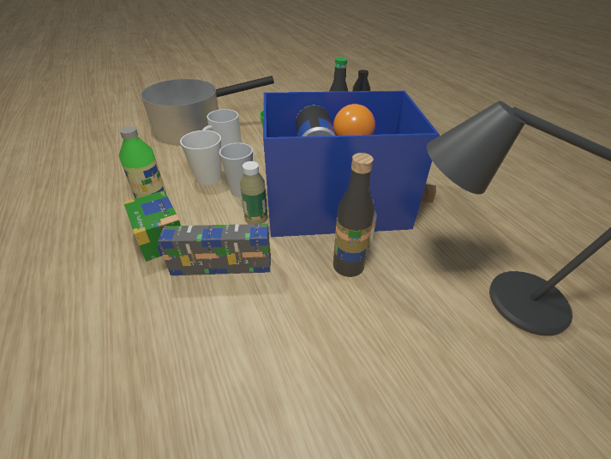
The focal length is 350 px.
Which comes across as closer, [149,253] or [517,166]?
[149,253]

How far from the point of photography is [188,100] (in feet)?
3.599

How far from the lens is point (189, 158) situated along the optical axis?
31.34 inches

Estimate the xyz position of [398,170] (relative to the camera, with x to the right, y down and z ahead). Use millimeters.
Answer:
(169, -108, 632)

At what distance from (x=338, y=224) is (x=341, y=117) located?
0.223m

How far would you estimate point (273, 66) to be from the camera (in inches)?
59.33

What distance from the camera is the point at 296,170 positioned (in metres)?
0.614

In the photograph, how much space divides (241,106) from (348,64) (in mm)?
630

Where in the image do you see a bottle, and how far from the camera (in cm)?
[354, 220], 54.8 cm

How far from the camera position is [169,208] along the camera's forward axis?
0.669 metres

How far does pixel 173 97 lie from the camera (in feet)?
3.533

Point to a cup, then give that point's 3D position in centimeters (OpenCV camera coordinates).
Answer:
[203,158], at (-22.8, -16.0, 79.0)

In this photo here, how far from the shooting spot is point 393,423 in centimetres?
45.9

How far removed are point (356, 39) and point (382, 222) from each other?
154.8cm

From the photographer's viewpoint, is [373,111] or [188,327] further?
[373,111]

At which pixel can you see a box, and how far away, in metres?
(151, 221), 0.639 metres

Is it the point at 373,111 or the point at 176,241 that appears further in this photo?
the point at 373,111

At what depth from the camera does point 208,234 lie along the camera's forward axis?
594mm

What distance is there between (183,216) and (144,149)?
0.508 feet

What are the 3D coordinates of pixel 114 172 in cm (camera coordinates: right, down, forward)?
(-47.6, -14.4, 88.6)
